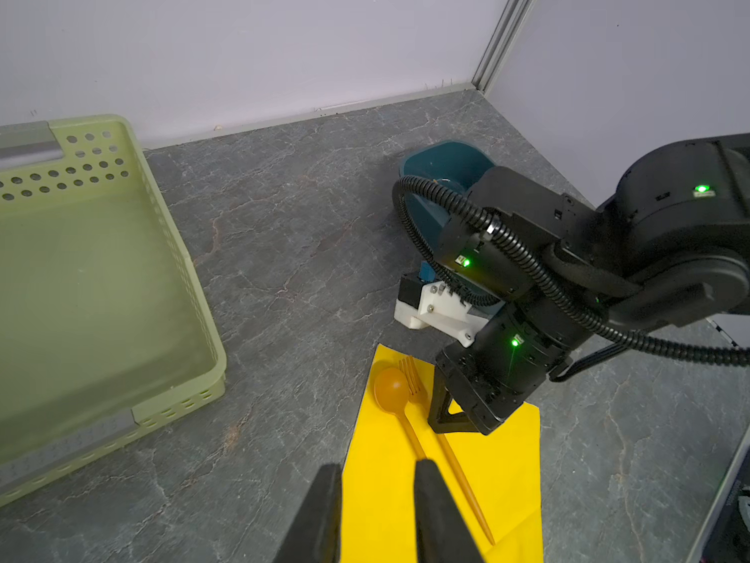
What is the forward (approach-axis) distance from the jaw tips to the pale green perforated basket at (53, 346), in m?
about 0.194 m

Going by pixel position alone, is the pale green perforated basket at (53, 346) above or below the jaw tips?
above

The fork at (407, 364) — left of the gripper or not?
no

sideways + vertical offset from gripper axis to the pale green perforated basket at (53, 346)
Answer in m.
0.284 m to the left, 0.091 m down

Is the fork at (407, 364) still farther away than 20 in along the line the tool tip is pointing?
no

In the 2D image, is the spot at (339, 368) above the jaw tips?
yes

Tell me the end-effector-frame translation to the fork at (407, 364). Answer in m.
0.043 m to the right, 0.147 m down, 0.237 m forward

